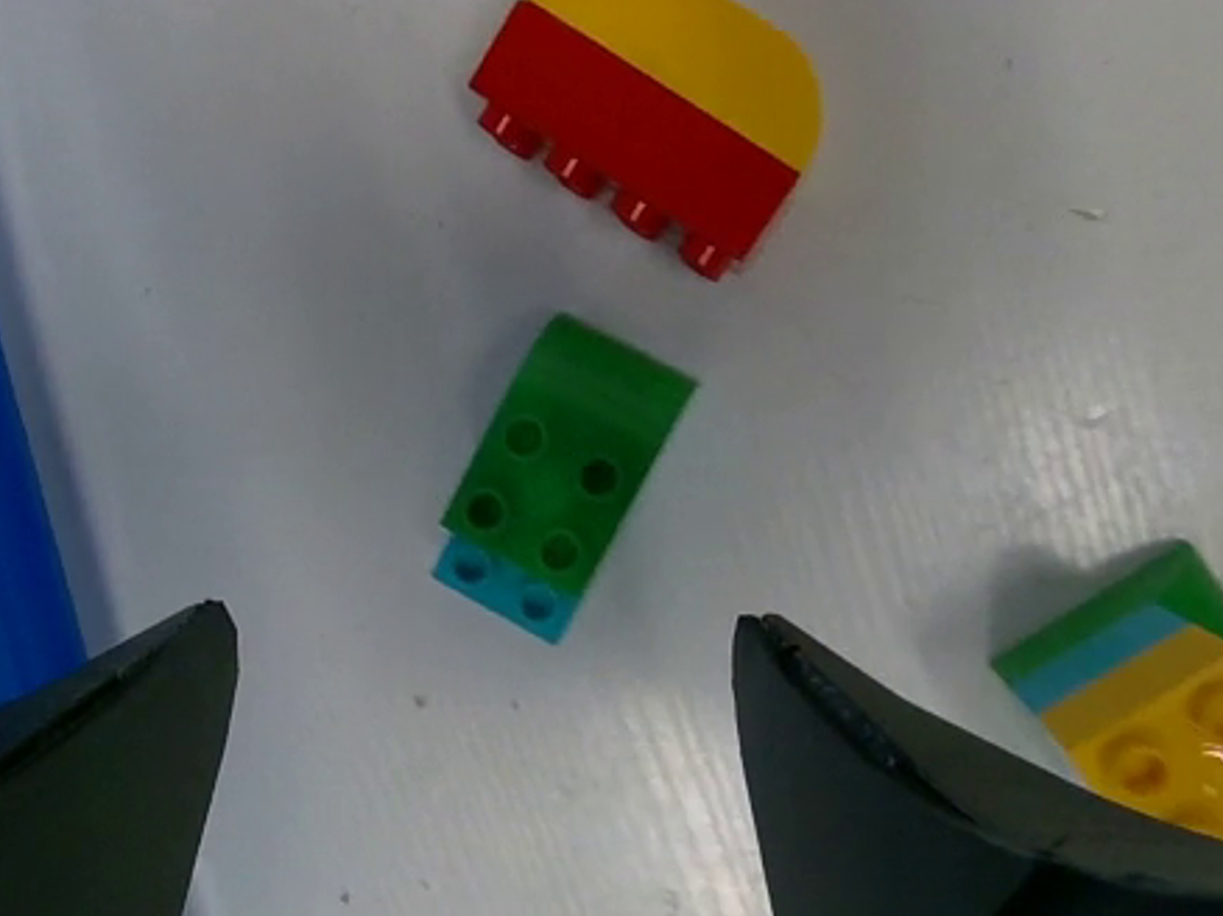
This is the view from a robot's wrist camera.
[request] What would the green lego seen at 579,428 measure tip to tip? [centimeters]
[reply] 4.9 cm.
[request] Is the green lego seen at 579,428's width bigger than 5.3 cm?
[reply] No.
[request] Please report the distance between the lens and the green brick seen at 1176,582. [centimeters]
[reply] 21.5 cm.
